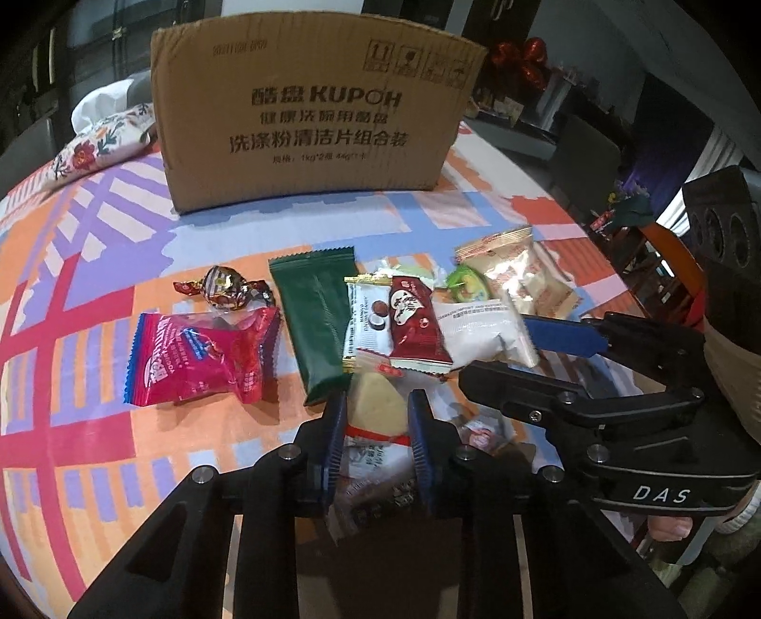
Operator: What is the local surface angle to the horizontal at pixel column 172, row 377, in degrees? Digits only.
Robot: 57
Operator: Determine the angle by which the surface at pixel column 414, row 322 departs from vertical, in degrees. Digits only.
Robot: 86
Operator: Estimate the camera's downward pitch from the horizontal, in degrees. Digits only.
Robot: 53
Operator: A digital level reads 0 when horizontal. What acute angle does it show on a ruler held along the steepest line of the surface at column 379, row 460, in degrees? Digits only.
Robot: 32
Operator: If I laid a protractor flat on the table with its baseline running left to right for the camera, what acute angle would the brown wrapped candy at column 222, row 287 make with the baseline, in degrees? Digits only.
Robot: 1
